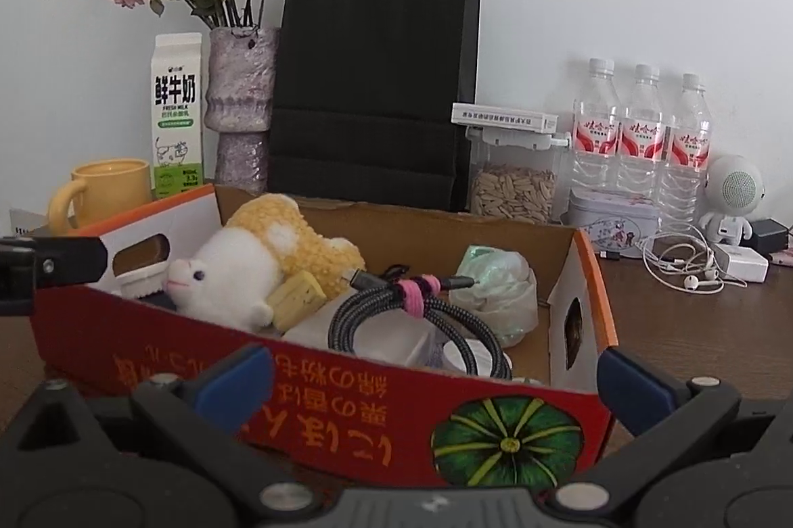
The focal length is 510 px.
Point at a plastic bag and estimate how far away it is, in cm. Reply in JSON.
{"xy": [501, 296], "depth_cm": 31.5}
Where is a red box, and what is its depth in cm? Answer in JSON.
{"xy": [354, 418], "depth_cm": 19.2}
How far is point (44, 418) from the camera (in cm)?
6.2
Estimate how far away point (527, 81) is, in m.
0.657
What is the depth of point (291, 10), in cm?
59.9
